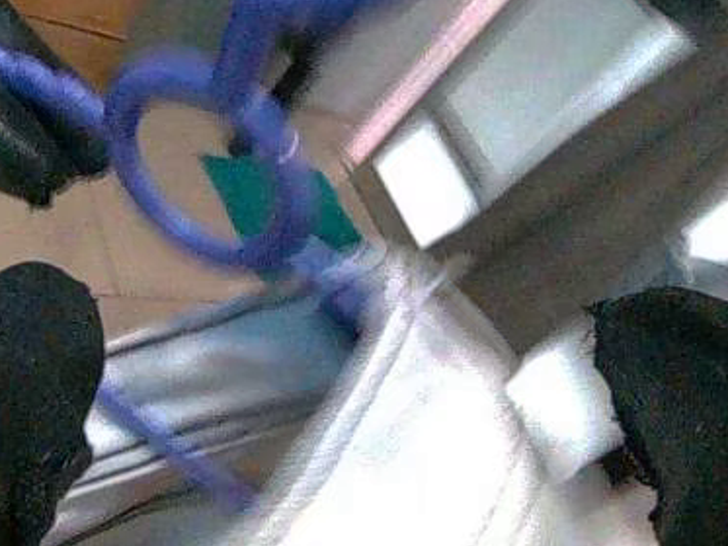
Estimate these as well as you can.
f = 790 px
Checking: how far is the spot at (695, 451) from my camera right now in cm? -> 8.9 cm
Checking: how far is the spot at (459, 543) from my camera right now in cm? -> 11.7 cm
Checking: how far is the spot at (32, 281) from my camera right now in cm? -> 9.0 cm
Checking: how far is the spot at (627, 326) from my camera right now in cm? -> 10.1 cm
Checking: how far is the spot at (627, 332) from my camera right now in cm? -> 10.1 cm
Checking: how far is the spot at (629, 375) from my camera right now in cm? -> 10.2 cm
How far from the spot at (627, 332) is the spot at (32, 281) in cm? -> 7.3 cm
